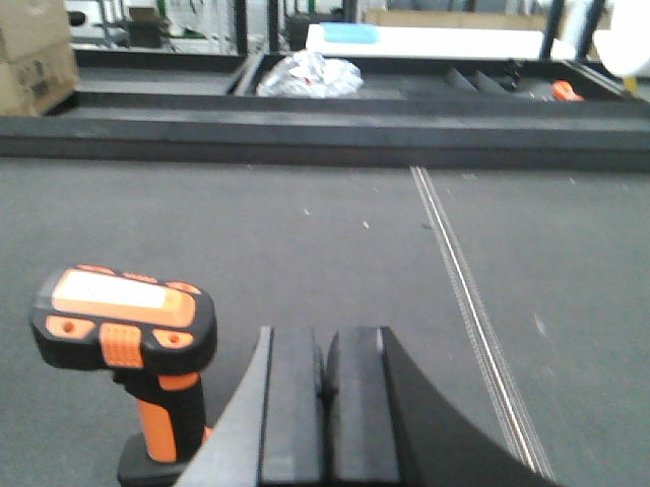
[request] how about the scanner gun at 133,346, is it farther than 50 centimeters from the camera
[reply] No
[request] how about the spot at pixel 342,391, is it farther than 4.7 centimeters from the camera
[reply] Yes
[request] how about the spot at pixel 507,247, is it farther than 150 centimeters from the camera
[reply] No
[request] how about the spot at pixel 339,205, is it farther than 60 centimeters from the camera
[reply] Yes
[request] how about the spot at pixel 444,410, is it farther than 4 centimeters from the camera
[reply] Yes
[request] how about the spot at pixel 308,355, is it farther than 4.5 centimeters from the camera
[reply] Yes
